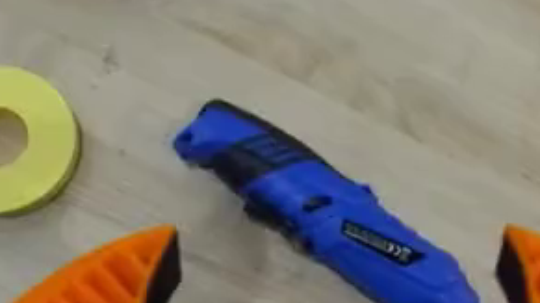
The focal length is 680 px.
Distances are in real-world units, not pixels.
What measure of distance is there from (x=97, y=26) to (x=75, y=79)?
0.04 metres

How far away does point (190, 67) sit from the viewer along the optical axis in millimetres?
446

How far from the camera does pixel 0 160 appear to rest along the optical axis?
0.41 meters

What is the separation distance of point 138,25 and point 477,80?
0.756ft

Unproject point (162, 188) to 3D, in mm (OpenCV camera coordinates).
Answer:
(-65, 23, 421)

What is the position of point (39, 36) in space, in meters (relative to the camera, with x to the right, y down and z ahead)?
(-0.142, -0.071, 0.440)

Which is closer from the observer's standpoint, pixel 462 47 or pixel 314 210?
pixel 314 210

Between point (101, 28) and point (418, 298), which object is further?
point (101, 28)

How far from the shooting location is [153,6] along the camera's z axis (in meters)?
0.46

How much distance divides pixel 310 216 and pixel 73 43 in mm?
188

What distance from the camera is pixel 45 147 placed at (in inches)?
15.91

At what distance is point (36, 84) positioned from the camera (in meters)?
0.41

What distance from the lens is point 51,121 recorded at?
0.41m

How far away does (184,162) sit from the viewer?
42.6 cm

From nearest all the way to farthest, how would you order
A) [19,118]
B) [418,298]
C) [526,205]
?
[418,298] < [19,118] < [526,205]

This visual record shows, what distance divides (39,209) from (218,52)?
14.7 centimetres

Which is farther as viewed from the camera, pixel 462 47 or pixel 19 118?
pixel 462 47

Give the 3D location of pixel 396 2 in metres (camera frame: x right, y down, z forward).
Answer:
(0.088, -0.103, 0.476)

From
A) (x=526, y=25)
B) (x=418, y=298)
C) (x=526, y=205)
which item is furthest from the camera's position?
(x=526, y=25)

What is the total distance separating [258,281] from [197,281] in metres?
0.04

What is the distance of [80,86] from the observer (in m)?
0.43

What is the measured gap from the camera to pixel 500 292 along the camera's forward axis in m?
0.42

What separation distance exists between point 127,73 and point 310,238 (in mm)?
159
